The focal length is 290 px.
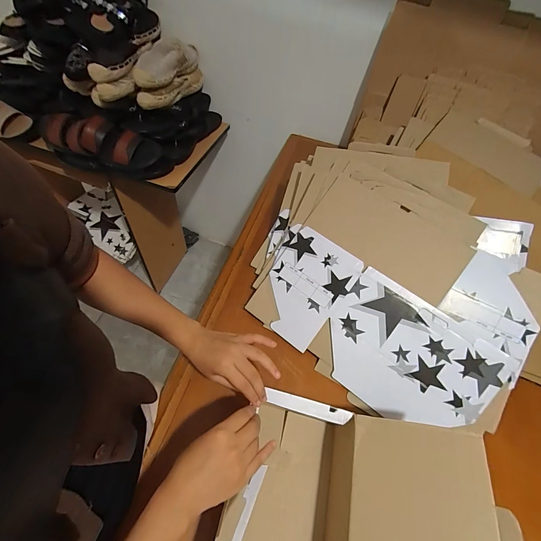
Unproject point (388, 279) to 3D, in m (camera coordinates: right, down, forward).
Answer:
(0.210, 0.017, 0.518)

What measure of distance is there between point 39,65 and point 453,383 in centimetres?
129.0

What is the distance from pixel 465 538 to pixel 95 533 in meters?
0.37

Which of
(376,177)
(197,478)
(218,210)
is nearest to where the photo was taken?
(197,478)

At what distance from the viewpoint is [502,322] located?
0.47 meters

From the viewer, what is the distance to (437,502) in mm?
322

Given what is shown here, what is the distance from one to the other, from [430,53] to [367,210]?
47.6cm

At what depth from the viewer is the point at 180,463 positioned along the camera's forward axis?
1.015ft

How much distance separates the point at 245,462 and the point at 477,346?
0.40m

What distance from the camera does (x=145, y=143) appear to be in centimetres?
75.5

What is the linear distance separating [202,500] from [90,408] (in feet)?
0.52

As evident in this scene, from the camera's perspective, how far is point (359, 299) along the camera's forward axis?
0.53 m

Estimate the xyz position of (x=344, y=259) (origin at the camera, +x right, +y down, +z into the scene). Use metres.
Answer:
(0.137, -0.020, 0.540)

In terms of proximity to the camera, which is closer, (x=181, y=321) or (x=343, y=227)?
(x=181, y=321)

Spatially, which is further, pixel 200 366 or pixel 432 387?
pixel 432 387

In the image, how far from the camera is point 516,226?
0.52 meters

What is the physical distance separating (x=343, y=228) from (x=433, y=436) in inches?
14.45

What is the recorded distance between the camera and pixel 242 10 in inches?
33.23

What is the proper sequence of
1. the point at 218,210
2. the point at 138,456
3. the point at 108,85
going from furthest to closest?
1. the point at 218,210
2. the point at 108,85
3. the point at 138,456

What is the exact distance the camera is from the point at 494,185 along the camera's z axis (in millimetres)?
651

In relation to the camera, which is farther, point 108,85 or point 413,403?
point 108,85

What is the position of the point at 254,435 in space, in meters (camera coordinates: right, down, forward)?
(-0.020, 0.198, 0.350)

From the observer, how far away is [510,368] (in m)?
0.46
